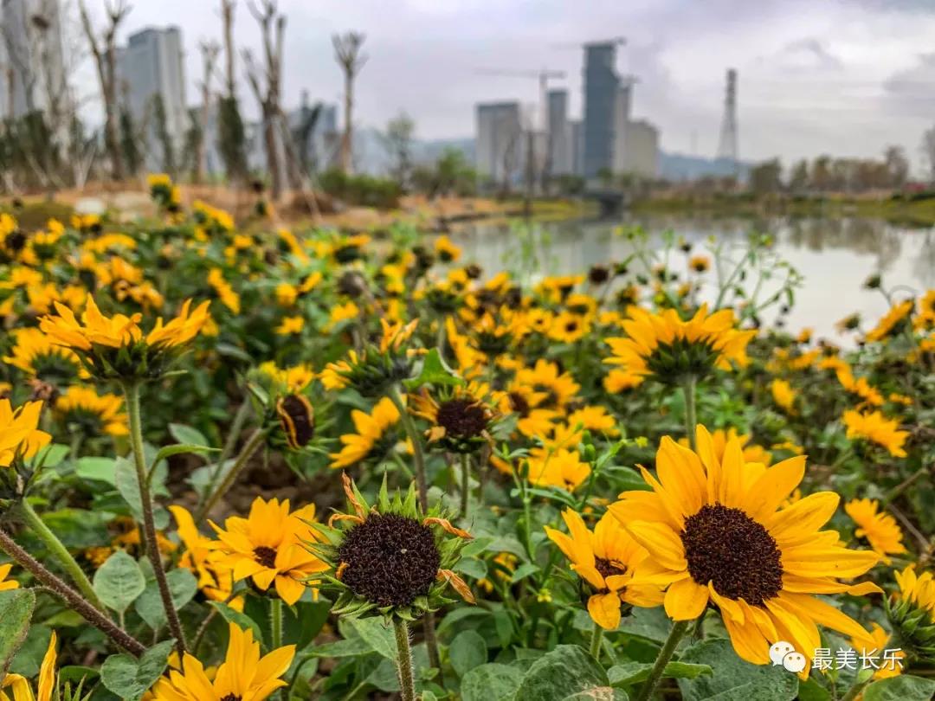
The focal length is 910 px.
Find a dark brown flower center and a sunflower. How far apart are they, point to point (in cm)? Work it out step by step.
Dark brown flower center: at (732, 554), depth ≈ 41.1 cm
Sunflower: at (743, 547), depth ≈ 41.4 cm
Gap in the image plane ≈ 0.6 cm
Depth gap = 41.4 - 41.1 = 0.3 cm
Straight-line distance = √(gap in the image plane² + depth gap²) = √(0.6² + 0.3²) = 0.7 cm
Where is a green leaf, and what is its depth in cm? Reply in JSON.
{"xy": [645, 667], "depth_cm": 44.5}
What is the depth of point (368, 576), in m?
0.416
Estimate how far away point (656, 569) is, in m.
0.407
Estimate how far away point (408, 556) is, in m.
0.421
